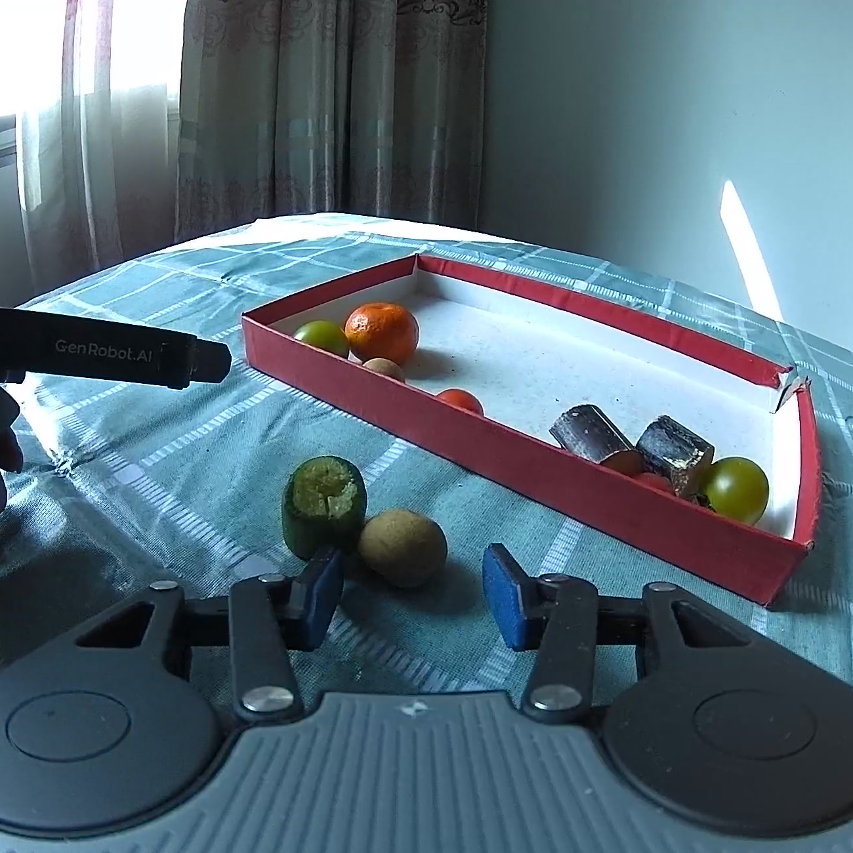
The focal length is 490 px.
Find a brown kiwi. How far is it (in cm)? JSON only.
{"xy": [403, 547], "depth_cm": 15.5}
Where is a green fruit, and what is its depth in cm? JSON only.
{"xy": [322, 336], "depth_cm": 26.6}
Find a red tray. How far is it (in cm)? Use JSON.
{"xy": [582, 468], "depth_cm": 17.8}
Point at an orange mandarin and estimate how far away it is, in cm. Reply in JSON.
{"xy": [382, 329], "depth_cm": 27.8}
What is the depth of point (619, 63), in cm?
83.1
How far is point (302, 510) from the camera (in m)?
0.163
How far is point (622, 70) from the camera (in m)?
0.837
